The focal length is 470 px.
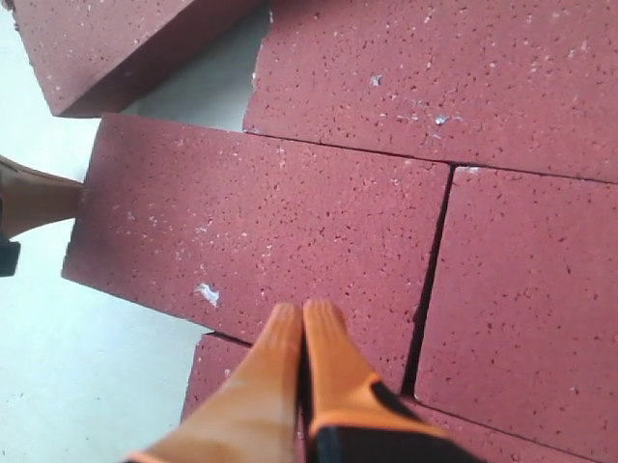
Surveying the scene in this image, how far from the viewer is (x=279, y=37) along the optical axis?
0.942 feet

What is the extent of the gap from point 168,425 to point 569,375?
0.856ft

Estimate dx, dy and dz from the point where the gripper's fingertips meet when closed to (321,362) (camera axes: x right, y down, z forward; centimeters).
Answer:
(0.3, -0.4, -3.2)

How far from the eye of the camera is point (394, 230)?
24.7 centimetres

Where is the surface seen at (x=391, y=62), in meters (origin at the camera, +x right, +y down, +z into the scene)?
(0.045, -0.081, 0.259)

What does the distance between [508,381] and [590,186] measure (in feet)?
0.314

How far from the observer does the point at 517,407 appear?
21.6 centimetres

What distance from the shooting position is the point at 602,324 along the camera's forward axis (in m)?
0.208

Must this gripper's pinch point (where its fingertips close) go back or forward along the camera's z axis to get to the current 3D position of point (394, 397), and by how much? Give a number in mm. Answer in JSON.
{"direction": "back", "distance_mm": 43}

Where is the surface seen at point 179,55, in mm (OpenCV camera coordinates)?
(-89, -109, 332)

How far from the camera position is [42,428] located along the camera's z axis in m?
0.380

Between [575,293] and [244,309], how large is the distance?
168 millimetres

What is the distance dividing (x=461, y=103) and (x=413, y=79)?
0.029 meters

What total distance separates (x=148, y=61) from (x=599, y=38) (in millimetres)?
265

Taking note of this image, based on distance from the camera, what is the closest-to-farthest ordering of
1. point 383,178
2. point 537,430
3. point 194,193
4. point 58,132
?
point 537,430, point 383,178, point 194,193, point 58,132

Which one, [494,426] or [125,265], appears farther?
[125,265]

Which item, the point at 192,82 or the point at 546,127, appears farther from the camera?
the point at 192,82

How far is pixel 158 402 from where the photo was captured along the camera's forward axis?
0.344m

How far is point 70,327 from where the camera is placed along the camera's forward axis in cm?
38.2

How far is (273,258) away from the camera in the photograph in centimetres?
27.2

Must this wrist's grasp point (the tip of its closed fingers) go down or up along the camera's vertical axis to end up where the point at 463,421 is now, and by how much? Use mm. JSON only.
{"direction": "down", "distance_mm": 65}

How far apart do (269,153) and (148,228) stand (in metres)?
0.095

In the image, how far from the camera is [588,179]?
0.713 ft

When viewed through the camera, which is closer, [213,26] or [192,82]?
[213,26]

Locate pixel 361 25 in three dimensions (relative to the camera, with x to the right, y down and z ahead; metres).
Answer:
(0.030, -0.105, 0.268)

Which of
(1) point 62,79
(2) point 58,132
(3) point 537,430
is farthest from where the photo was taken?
(2) point 58,132

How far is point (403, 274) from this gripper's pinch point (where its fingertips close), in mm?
133
